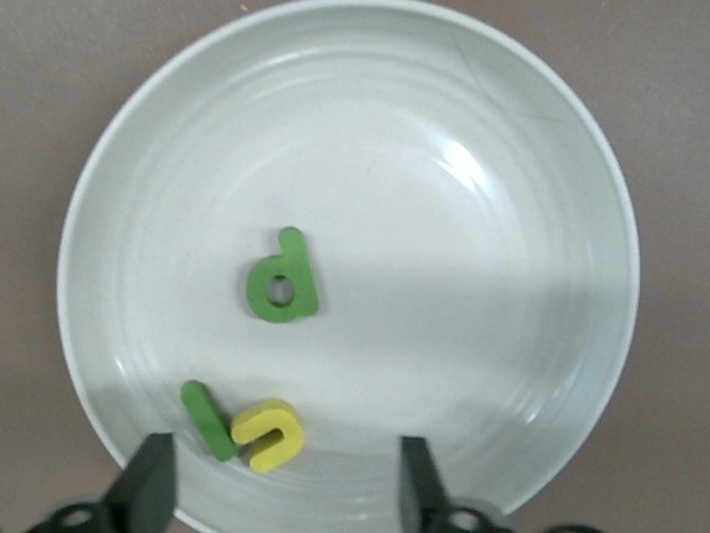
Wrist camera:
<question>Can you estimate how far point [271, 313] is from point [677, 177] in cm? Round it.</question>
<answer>17 cm</answer>
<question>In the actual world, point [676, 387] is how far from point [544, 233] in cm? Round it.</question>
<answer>10 cm</answer>
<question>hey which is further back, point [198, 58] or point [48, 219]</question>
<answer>Point [48, 219]</answer>
